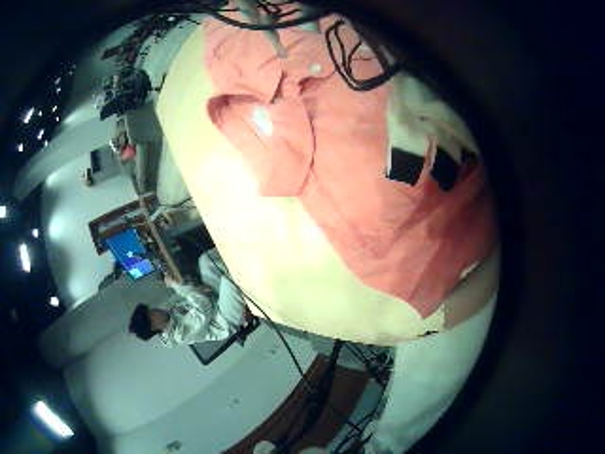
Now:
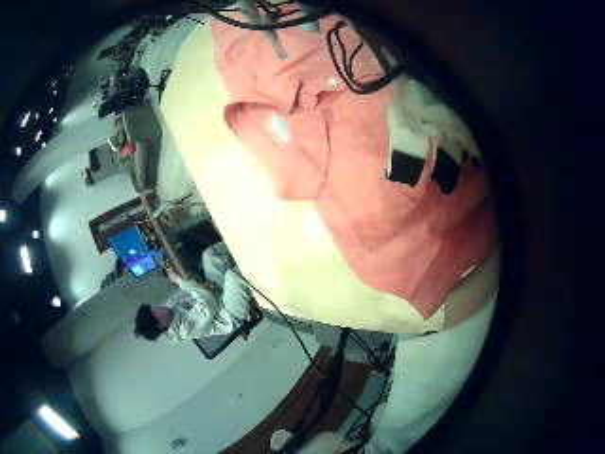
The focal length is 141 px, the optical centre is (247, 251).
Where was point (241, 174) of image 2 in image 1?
[227, 174]
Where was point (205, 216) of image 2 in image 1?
[202, 220]
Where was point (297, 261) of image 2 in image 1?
[287, 266]
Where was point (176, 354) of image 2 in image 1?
[172, 358]
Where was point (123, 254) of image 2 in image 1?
[122, 256]
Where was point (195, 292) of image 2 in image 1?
[191, 296]
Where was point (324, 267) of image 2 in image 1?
[315, 273]
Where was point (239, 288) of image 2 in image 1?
[234, 293]
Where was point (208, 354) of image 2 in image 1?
[204, 360]
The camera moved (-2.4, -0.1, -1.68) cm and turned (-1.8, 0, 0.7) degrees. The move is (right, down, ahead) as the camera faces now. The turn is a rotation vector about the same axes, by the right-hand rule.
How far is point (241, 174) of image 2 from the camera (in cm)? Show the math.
Match in image 1: (227, 174)
Lens distortion: too large to triangulate
Depth: about 23.3 cm
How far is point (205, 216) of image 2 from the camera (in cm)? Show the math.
Match in image 1: (202, 220)
Lens distortion: small
Corrected for the turn = (202, 220) rotated by (1.8, 0, -0.7) degrees = (201, 216)
Shift in x = 201 - 205 = -4 px, too small to triangulate
Depth: about 111.5 cm
